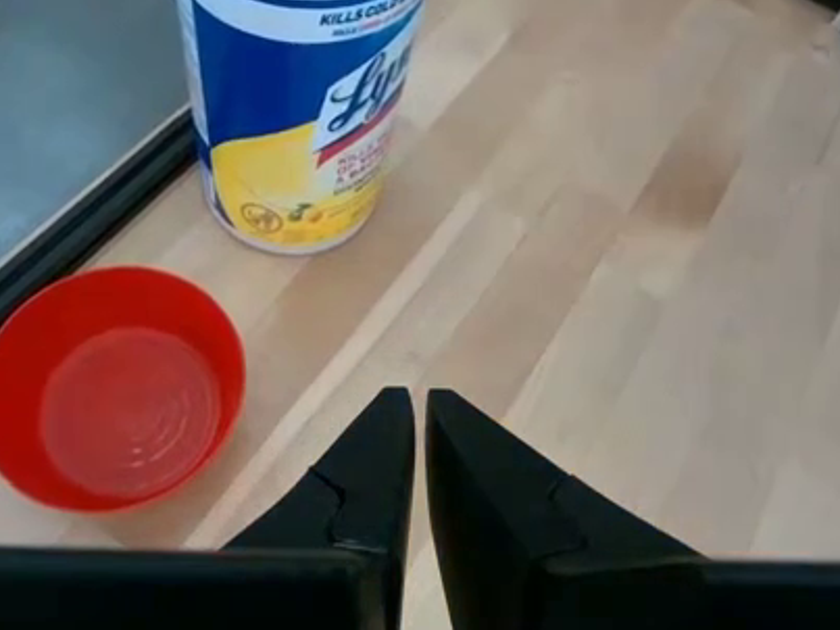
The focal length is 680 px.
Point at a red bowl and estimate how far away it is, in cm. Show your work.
Pixel: (111, 372)
Endpoints: (110, 270), (110, 510)
Apparent size = 510 − 270 = 240 px
Actual size ≈ 11.7 cm
Distance = focal length × actual size ÷ apparent size = 680 × 11.7 ÷ 240 = 33.1 cm
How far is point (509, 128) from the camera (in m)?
0.465
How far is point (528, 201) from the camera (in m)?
0.437
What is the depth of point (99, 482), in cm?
32.8
